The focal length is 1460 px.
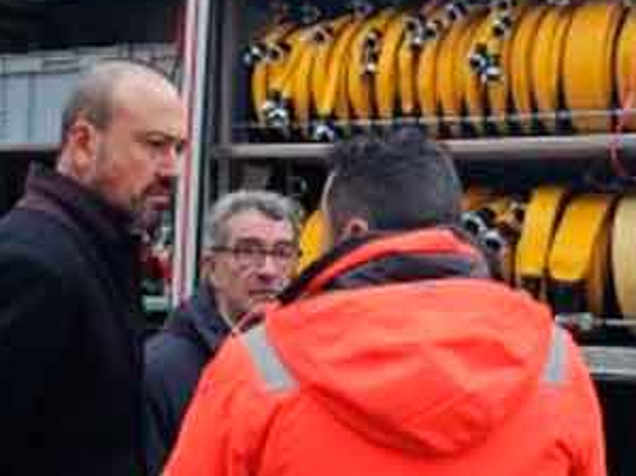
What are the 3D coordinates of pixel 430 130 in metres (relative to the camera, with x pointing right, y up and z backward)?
(0.36, 0.34, -4.61)

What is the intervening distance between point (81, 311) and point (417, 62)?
219cm

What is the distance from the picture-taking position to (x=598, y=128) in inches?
169

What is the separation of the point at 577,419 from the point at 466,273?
30 cm

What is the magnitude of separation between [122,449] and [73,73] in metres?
2.75

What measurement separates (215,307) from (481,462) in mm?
1880

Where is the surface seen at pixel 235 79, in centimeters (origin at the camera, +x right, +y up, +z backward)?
(-28, 53, -491)

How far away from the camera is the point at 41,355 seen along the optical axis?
2690 mm

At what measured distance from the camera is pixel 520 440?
2099 mm

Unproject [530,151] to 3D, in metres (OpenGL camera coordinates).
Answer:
(0.64, 0.26, -4.34)

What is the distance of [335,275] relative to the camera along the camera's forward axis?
2.14 m

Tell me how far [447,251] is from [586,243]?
2256 millimetres

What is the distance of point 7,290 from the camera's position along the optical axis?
269 cm

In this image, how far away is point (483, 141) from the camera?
4417 mm

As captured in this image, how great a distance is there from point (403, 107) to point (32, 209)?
207cm

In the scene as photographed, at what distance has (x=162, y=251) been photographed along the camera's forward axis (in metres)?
5.27

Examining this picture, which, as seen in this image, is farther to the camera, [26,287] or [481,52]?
[481,52]

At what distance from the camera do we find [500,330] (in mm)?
2061

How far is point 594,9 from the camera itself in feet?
14.2
